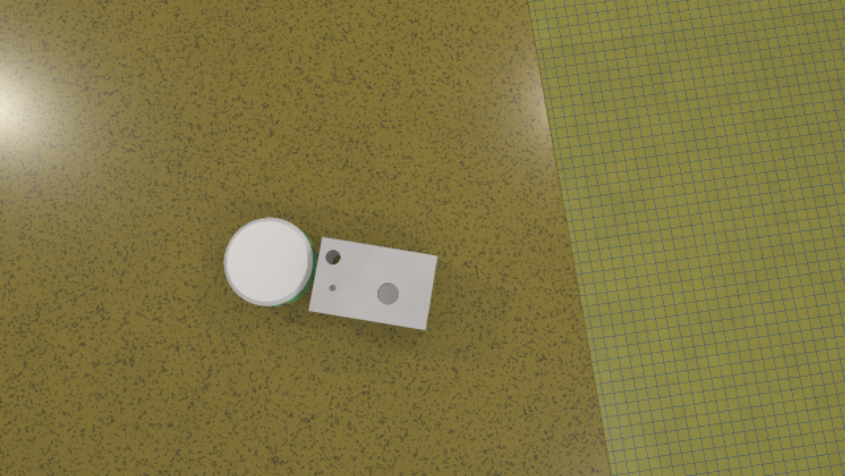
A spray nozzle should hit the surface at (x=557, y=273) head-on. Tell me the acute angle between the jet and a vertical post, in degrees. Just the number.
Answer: 0
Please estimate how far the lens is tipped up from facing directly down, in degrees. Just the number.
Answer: 8
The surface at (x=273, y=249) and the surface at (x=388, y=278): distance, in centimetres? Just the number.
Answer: 11
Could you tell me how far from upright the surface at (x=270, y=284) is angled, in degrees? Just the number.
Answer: 90
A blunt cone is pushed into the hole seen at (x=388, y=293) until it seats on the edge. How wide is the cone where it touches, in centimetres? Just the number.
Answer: 2
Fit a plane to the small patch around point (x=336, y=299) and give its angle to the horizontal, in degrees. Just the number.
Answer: 0
